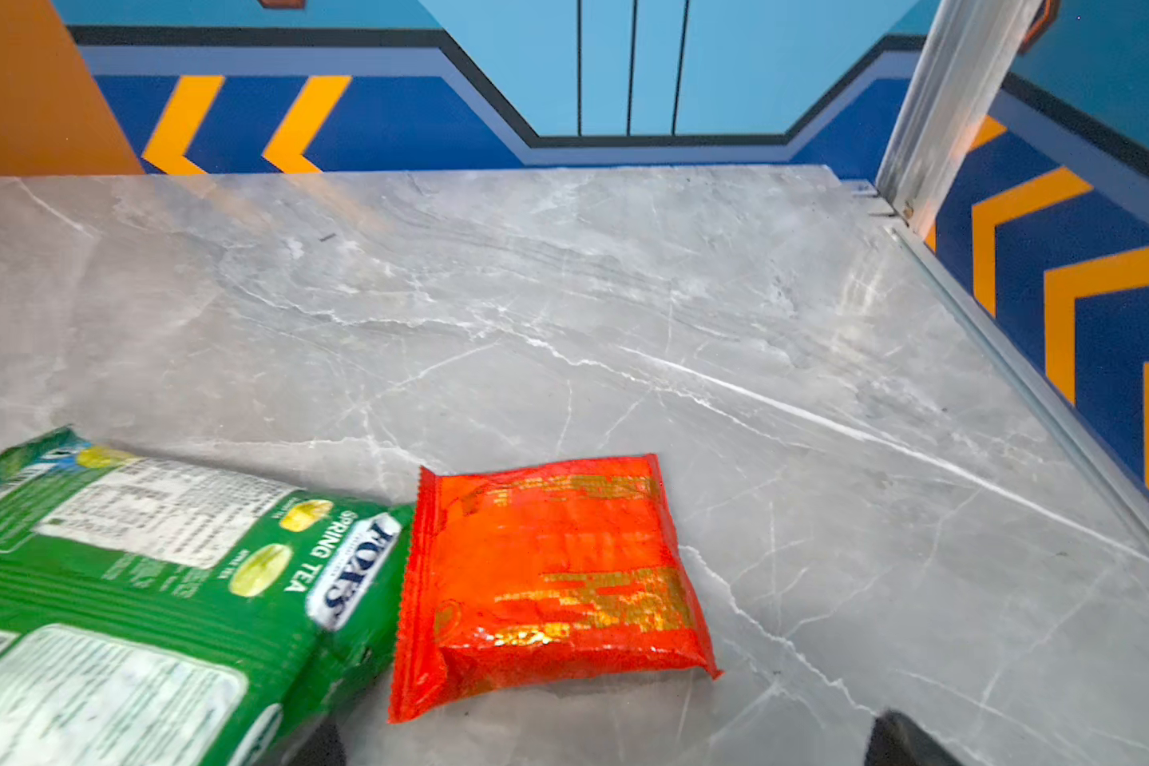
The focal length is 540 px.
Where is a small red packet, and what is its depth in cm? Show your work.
Position in the image: (552, 579)
Opposite edges: (403, 597), (679, 558)
Apparent span = √((679 - 403)² + (597 - 558)²) = 279 px
Physical span ≈ 9.2 cm
Depth = focal length × physical span / apparent span = 540 × 9.2 / 279 = 17.8 cm
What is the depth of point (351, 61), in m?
0.372
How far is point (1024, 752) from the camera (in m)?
0.164
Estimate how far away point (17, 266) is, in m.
0.310
